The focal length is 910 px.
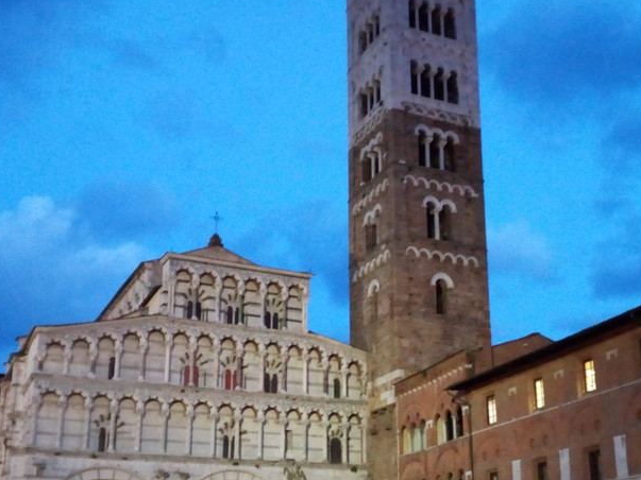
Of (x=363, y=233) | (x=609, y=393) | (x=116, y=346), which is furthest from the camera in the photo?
(x=363, y=233)

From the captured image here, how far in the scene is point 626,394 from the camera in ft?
99.2

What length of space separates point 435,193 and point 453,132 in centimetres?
467

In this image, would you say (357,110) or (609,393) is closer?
(609,393)

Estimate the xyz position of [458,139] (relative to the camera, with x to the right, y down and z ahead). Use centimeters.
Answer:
(823, -594, 5457)

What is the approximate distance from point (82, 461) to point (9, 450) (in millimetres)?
3279

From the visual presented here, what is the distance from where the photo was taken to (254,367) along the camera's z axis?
4724 cm

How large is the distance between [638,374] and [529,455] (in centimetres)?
684

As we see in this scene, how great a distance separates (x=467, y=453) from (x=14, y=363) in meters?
24.4

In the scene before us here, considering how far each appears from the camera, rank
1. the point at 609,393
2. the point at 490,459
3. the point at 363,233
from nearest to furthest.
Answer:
the point at 609,393 < the point at 490,459 < the point at 363,233

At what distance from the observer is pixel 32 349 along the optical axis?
42988mm

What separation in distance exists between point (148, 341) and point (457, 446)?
636 inches

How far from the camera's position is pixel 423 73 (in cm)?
5568

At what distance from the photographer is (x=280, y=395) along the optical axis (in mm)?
46780

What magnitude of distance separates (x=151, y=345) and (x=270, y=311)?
22.5 feet

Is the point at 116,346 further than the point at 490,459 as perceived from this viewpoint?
Yes

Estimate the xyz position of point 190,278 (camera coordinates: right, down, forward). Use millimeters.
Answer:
(-6756, 2054, 47857)

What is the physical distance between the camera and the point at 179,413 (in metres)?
45.0

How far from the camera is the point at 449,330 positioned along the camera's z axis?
4916 cm

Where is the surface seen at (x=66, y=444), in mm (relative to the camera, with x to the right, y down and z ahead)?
(-11783, 9501, 42147)

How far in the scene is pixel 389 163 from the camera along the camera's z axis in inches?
2037

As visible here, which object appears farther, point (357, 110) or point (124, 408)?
point (357, 110)

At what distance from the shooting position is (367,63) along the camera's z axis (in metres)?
57.8
